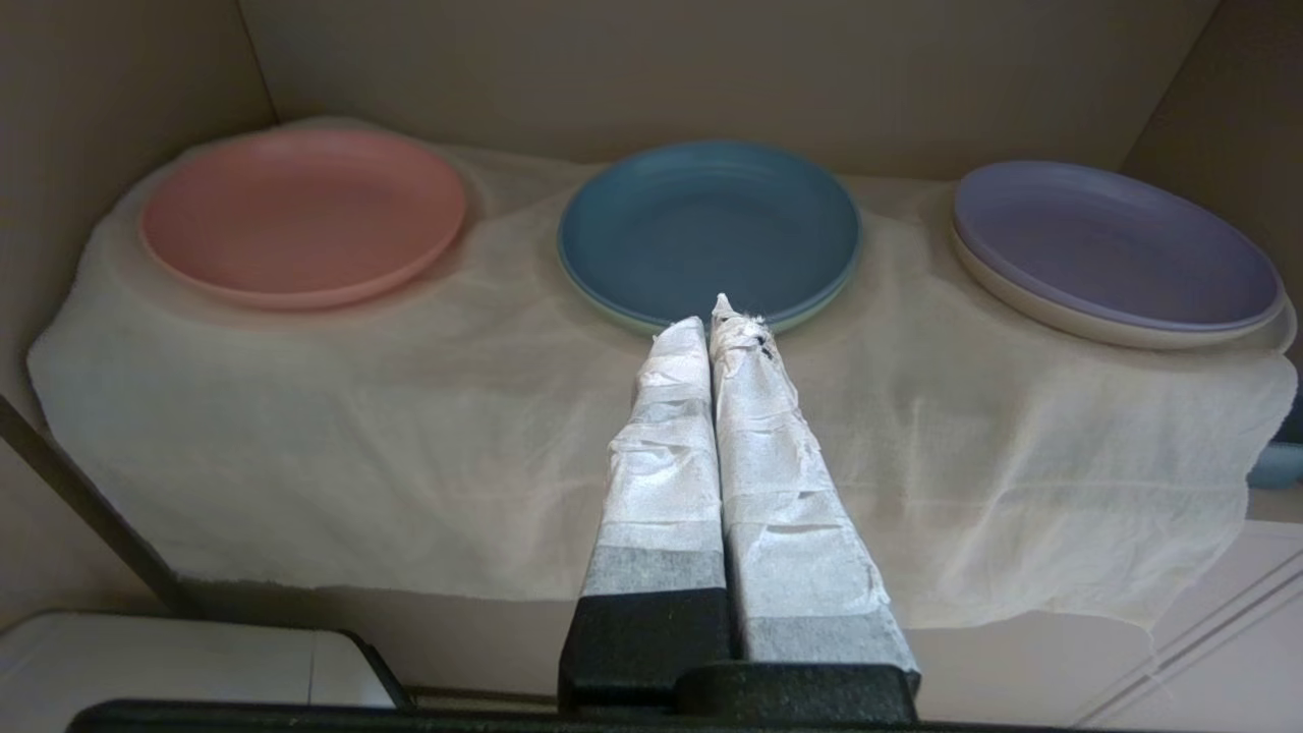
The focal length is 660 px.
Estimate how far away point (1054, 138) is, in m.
0.558
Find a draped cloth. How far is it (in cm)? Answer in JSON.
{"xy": [407, 449], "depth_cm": 35.7}
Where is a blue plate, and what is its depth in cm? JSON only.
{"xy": [707, 228], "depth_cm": 43.2}
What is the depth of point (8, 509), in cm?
39.3
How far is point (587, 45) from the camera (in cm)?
52.2
